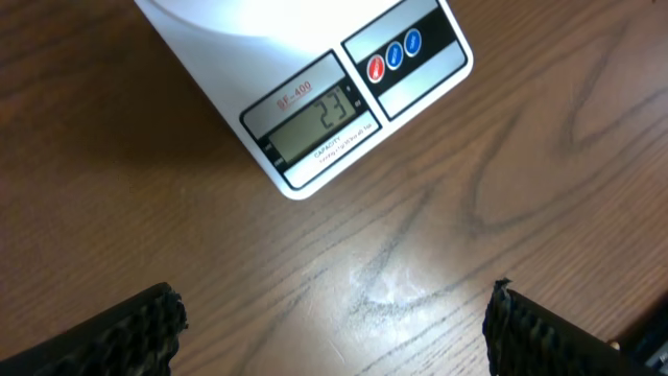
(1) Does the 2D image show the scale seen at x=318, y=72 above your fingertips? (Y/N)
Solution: Y.
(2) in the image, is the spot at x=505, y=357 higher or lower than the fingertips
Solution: Lower.
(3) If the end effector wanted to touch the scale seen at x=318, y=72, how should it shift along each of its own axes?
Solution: 1.0 cm left, then 4.6 cm up, then 13.4 cm forward.
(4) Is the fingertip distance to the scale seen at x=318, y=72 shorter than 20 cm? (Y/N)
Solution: Y.
